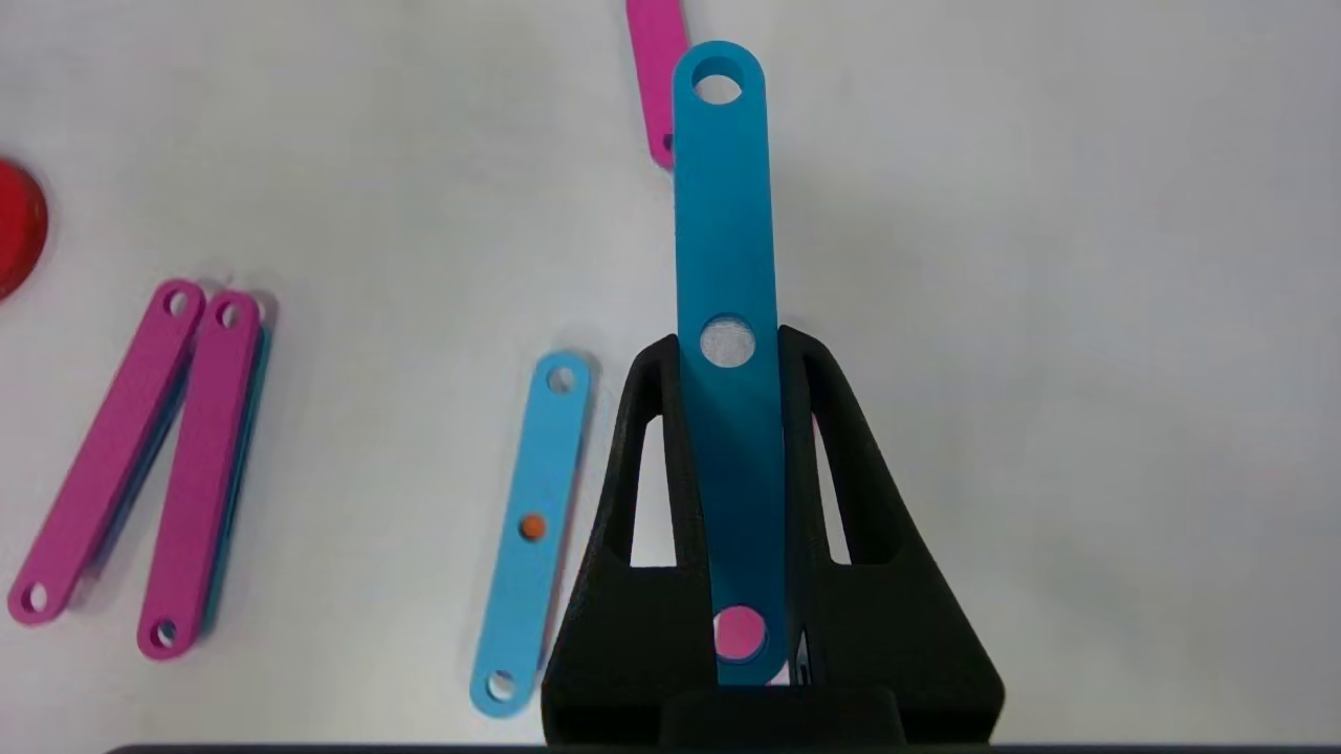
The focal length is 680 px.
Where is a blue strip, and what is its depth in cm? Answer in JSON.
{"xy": [724, 202], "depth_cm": 13.0}
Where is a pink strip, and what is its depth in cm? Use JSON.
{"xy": [81, 514], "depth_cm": 23.8}
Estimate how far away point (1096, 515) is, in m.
0.22
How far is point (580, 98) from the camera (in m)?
0.26
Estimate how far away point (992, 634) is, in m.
0.22
